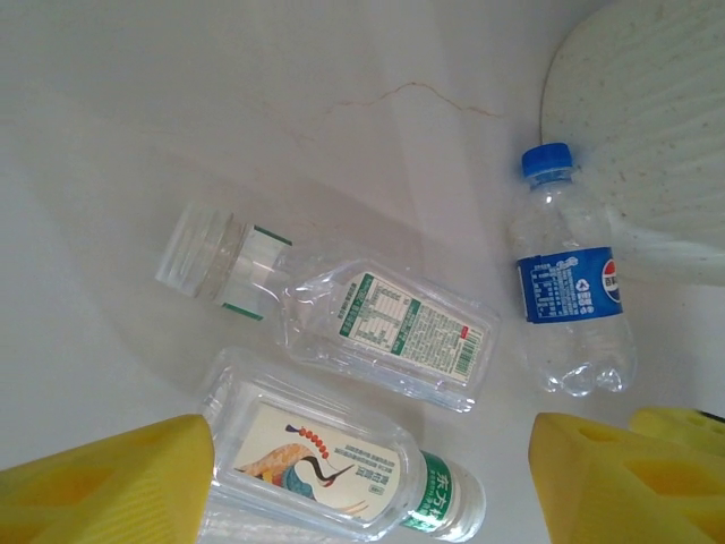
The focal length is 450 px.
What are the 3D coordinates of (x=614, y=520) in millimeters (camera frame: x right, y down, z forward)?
(36, 36, 64)

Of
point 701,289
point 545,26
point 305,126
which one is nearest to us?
point 305,126

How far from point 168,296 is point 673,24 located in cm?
29.5

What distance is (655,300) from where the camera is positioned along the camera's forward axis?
372 millimetres

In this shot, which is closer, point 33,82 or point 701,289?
point 33,82

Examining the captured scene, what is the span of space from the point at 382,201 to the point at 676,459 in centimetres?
20.8

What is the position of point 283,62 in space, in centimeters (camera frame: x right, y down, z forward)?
(-4.3, -11.2, 23.8)

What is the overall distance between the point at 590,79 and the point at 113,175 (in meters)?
0.281

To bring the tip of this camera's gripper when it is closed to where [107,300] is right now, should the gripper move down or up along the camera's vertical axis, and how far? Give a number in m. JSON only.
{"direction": "up", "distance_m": 0.021}

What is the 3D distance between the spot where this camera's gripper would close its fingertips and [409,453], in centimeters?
12.6

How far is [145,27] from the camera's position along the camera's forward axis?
0.210 m

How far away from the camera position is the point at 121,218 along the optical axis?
0.671 feet

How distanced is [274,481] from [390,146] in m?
0.188

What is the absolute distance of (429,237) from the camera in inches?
10.85

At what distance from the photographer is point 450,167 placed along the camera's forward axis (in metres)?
0.283

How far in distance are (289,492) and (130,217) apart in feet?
0.463

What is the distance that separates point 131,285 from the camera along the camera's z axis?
0.206 meters

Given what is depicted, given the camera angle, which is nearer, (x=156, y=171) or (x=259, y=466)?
(x=259, y=466)

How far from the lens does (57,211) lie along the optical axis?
19.4 cm

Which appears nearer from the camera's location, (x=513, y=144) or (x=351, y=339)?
(x=351, y=339)

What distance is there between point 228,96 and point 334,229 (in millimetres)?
87

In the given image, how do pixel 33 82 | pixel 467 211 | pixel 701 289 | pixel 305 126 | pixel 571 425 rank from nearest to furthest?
pixel 571 425 < pixel 33 82 < pixel 305 126 < pixel 467 211 < pixel 701 289

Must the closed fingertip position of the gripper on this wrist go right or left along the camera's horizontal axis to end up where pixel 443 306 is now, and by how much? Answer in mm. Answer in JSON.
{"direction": "right", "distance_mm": 36}

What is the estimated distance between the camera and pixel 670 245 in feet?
0.878

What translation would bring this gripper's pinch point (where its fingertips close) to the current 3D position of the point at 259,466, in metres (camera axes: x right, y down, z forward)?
(-0.041, 0.040, 0.077)

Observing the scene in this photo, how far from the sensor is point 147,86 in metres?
0.210

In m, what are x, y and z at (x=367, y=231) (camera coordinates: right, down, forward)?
(0.003, -0.023, 0.258)
